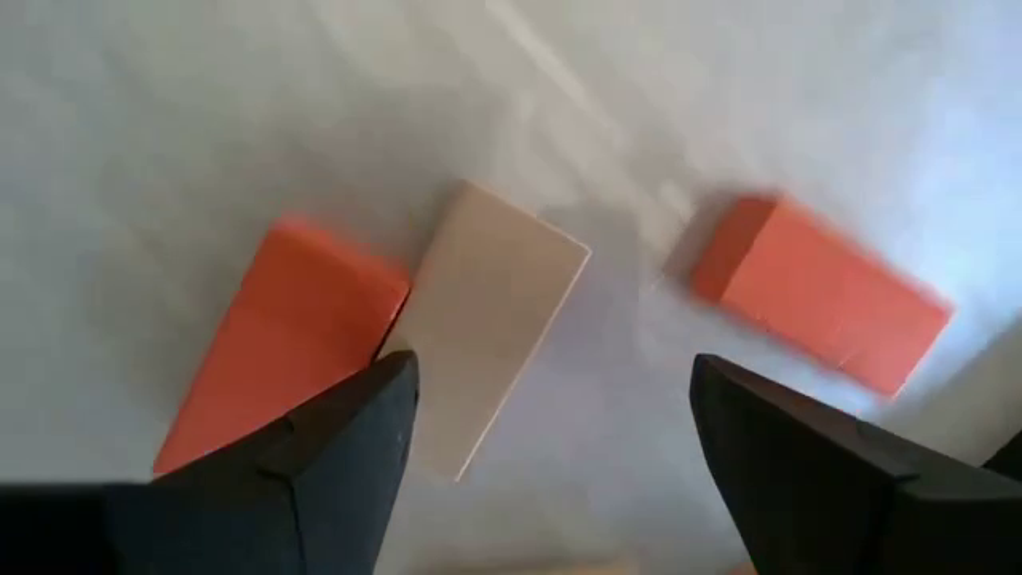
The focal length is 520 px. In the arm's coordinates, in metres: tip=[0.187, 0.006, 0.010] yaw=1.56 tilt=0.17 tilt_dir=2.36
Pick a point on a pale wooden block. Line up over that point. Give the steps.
Pale wooden block: pixel (484, 325)
Where the gripper would land: (543, 345)
Error right in the picture ≈ -0.015 m
Error up in the picture ≈ 0.011 m
Picture right, in the arm's axes = (cos(yaw), sin(yaw)) = (cos(1.56), sin(1.56)) = (0.011, 1.000)
Picture up, in the arm's axes = (-sin(yaw), cos(yaw)) = (-1.000, 0.011)
Move = error right · picture right + error up · picture up = -0.015 · (0.011, 1.000) + 0.011 · (-1.000, 0.011) = (-0.011, -0.015) m
New position = tip + move = (0.187, 0.006) + (-0.011, -0.015) = (0.176, -0.009) m
Length of the move = √((-0.011)² + (-0.015)²) = 0.019 m
Already lined up (within 0.02 m)? 0.019 < 0.02, so yes
